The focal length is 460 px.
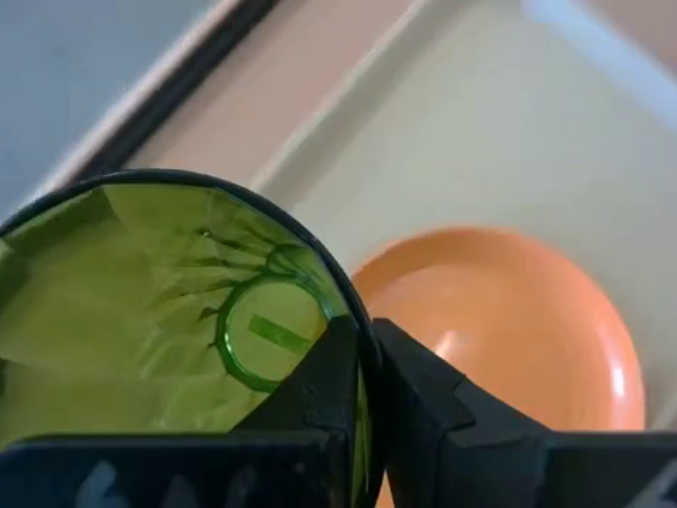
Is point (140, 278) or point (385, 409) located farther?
point (140, 278)

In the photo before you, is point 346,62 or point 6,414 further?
point 346,62

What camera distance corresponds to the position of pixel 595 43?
16.38 inches

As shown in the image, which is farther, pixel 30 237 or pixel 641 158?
pixel 641 158

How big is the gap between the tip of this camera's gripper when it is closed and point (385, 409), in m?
0.027

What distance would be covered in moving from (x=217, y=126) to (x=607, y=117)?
340 mm

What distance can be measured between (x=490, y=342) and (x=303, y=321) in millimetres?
272

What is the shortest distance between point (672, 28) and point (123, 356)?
524 mm

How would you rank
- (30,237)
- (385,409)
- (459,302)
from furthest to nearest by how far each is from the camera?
1. (459,302)
2. (30,237)
3. (385,409)

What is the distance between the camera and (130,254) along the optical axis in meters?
0.119

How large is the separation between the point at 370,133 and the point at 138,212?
1.007 feet

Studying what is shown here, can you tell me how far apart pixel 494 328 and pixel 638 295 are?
132 millimetres

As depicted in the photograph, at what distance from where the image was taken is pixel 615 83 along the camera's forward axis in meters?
0.412

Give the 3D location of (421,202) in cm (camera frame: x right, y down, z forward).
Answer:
(6.9, -4.3, 38.8)

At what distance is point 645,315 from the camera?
0.388 m

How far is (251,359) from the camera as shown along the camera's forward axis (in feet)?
0.435

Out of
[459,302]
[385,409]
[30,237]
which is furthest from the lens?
[459,302]

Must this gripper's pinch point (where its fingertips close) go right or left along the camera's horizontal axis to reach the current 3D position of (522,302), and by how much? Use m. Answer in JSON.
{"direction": "right", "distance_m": 0.143}

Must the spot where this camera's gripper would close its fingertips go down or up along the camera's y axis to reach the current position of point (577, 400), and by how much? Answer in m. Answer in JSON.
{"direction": "down", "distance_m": 0.095}

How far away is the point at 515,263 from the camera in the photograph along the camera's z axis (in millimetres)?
372

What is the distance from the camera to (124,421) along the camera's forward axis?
0.122 m

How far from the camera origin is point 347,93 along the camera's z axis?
1.302ft

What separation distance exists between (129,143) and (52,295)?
0.997 ft

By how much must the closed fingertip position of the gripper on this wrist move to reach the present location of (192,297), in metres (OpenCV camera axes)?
(-0.048, -0.008, 0.021)

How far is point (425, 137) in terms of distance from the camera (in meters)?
0.396

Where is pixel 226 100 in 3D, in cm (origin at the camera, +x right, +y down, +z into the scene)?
(-9.9, -13.4, 39.7)

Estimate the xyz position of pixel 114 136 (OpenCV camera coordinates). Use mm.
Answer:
(-192, -101, 383)
